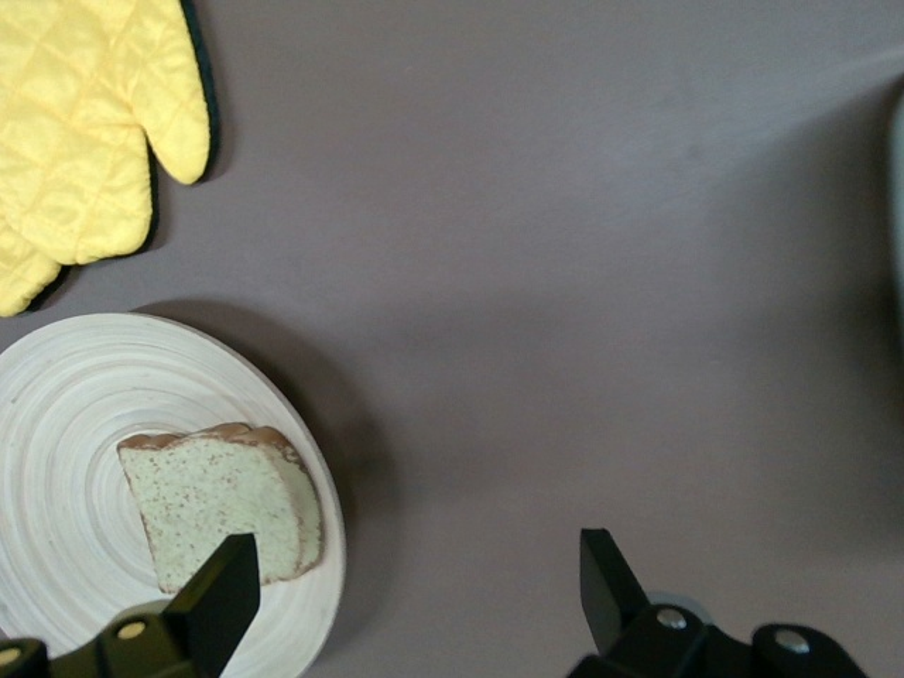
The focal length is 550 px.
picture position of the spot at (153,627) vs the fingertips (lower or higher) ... lower
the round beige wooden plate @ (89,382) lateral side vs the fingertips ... left
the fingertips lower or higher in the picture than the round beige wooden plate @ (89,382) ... lower
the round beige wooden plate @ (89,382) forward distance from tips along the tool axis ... 8.6 inches
